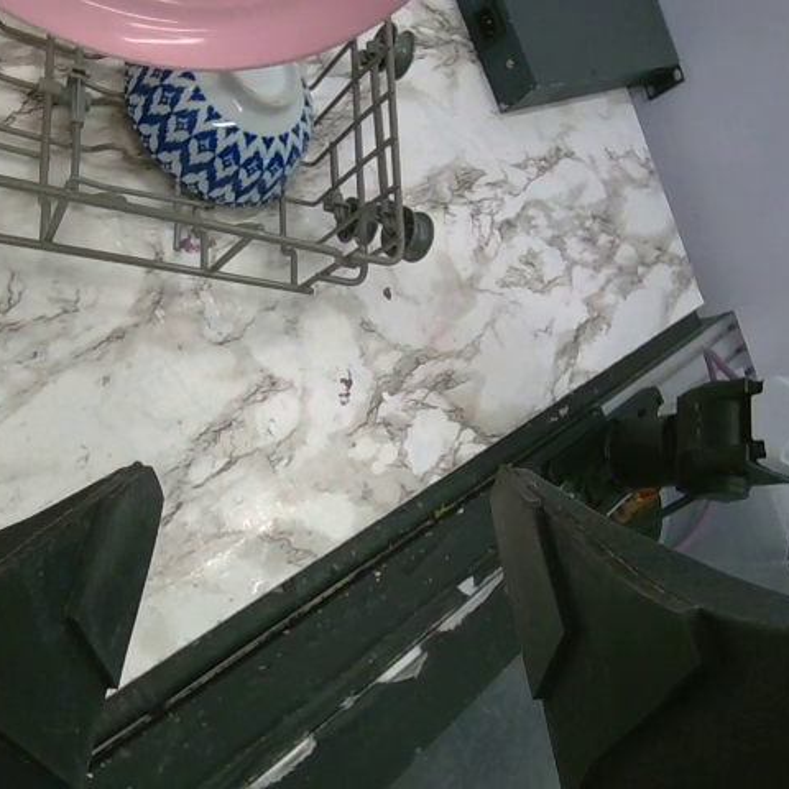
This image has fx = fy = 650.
1. Give the along-axis distance from the fingertip plane to the blue-white bowl @ (229, 132). Report lengths in cm. No need to be exact. Digits only.
26
2. How far is it, along the gripper's heading, from the fingertips to the rack @ (342, 221)? Report lengths in cm. No need to be exact. Digits only.
26
3. is it lined up with the pink plate @ (175, 33) within 3 cm or not
Yes or no?
no
4. Quick one: lateral offset from the jaws to the blue-white bowl @ (229, 132)? Report lengths in cm. No need to be exact. Digits only. Positive means right.
-6
5. Forward gap along the approach axis between gripper tips and the pink plate @ (175, 33)? Report lengths in cm. No need to be exact. Digits only.
19
